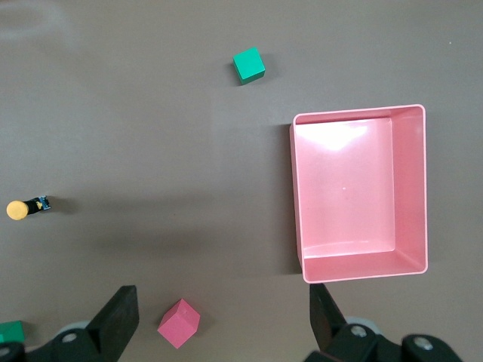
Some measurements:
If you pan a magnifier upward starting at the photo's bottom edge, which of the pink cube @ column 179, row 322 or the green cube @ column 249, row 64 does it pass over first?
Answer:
the pink cube
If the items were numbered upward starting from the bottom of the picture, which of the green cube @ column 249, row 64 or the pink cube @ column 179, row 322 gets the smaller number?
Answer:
the pink cube
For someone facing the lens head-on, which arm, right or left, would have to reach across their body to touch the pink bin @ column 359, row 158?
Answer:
right
